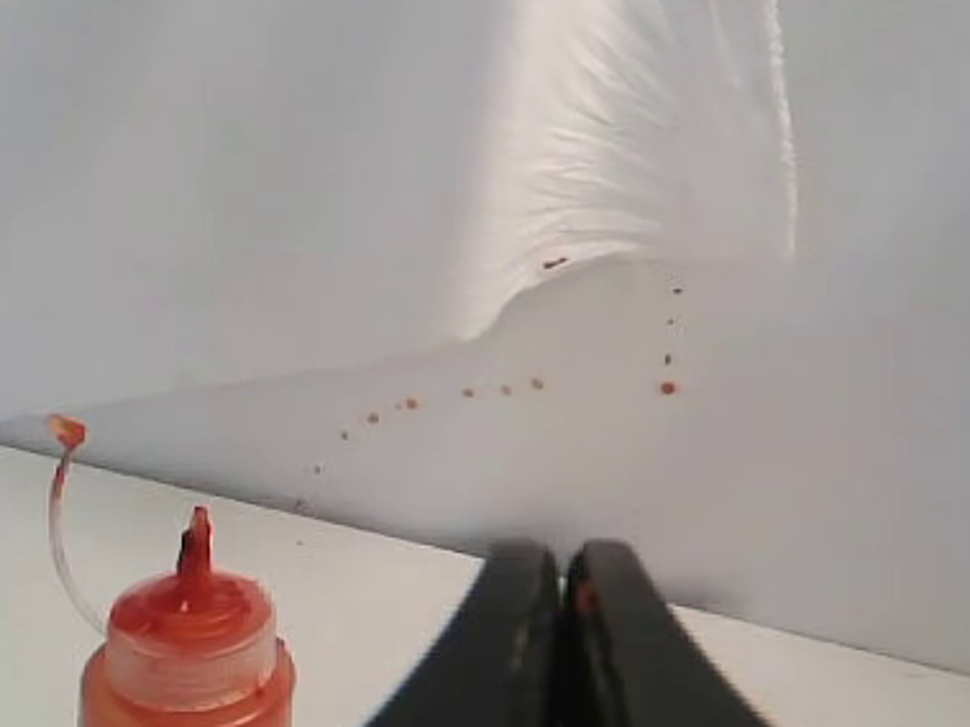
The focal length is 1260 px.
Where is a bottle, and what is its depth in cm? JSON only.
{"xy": [193, 677], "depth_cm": 41.0}
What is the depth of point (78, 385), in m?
0.863
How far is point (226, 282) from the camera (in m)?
0.805
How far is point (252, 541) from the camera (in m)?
0.823
